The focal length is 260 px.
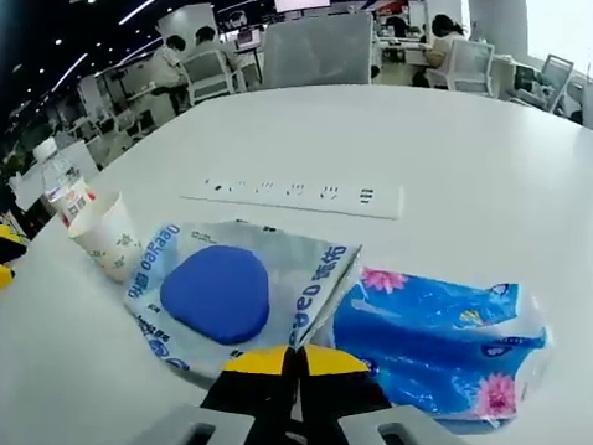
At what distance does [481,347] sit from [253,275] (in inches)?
7.02

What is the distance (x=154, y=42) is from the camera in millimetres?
3661

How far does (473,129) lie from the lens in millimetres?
431

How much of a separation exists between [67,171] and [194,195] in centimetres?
19.2

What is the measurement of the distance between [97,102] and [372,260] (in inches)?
226.52

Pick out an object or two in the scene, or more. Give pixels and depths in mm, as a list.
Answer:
- white power strip (299, 191): 331 mm
- paper cup (107, 231): 214 mm
- blue flowered tissue pack (442, 342): 119 mm

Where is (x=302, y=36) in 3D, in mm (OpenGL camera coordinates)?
(27, 682, -784)

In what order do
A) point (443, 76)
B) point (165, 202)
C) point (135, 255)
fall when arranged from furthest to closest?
1. point (443, 76)
2. point (165, 202)
3. point (135, 255)

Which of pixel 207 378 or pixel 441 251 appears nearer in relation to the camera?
pixel 207 378

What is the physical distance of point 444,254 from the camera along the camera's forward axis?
0.224 metres

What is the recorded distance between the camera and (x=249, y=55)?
9.711 feet

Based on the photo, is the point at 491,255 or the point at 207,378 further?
the point at 491,255

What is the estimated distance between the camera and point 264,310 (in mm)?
189

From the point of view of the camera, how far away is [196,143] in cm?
54.1

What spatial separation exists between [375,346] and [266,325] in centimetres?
8.4

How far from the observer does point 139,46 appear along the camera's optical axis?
3.596 m

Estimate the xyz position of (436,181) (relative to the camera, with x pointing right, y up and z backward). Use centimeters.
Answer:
(18.6, 5.5, -31.2)

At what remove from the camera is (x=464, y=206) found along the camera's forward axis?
10.56 inches
